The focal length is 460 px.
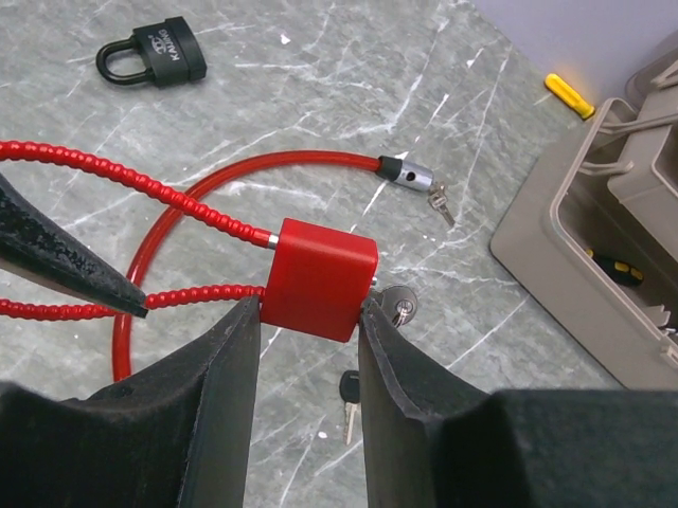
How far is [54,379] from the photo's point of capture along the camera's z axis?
328 mm

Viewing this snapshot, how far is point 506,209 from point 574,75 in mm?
241

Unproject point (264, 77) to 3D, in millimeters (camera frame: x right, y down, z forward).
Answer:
(-77, -180, 465)

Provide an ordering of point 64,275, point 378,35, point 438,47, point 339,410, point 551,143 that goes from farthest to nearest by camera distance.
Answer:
point 551,143 → point 438,47 → point 378,35 → point 339,410 → point 64,275

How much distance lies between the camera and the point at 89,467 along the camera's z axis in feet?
0.153

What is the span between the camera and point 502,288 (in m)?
0.522

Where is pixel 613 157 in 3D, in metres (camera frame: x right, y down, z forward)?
(0.279, -0.098, 0.471)

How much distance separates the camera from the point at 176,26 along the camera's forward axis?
40.8cm

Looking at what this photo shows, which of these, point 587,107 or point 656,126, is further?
point 587,107

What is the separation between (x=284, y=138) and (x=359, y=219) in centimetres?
11.1

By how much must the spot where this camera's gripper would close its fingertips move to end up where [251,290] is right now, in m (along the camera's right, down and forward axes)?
(-0.019, -0.006, 0.004)

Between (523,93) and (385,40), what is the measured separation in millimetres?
214

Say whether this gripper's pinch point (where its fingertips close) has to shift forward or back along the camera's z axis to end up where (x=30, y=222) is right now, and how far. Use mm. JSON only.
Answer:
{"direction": "back", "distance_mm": 81}

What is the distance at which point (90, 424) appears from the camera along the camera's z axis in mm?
43

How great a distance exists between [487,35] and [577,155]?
25.9 centimetres

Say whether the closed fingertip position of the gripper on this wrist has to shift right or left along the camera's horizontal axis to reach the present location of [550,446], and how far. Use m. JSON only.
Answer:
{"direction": "right", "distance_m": 0.024}

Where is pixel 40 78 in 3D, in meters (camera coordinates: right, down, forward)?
(-0.252, -0.148, 0.377)

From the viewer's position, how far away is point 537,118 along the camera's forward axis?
0.623 meters

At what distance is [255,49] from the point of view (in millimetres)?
470

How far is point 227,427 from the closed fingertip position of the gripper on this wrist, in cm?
5.9

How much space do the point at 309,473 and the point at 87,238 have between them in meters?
0.266

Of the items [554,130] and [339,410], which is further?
[554,130]

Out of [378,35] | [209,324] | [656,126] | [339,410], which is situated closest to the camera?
[209,324]

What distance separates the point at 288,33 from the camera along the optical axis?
49.2 cm

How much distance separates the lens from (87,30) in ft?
1.321

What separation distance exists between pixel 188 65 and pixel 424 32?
0.315 meters
